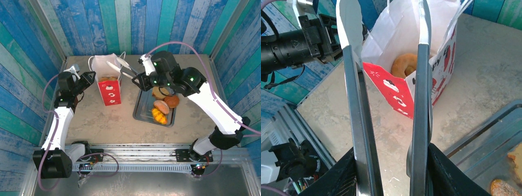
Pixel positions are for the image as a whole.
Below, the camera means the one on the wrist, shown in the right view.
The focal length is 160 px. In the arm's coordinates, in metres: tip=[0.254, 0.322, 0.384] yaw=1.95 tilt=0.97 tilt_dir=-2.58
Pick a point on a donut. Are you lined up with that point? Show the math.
Donut: pixel (404, 65)
Going straight down, the gripper lands at: (432, 171)
Gap right in the picture: about -0.035 m
Gap up in the picture: about 0.257 m
Picture right, in the arm's axes = (cos(yaw), sin(yaw)) = (cos(1.95), sin(1.95)) = (-0.370, 0.929)
Picture up, in the arm's axes = (-sin(yaw), cos(yaw)) = (-0.929, -0.370)
Move = gap right * picture right + gap up * picture up = -0.035 * (-0.370, 0.929) + 0.257 * (-0.929, -0.370) = (-0.226, -0.128) m
Goal = tip + move = (0.254, 0.322) + (-0.226, -0.128) = (0.028, 0.194) m
Length of the move = sqrt((-0.226)^2 + (-0.128)^2) = 0.260 m
Lined up (within 0.02 m)? 0.260 >= 0.02, so no
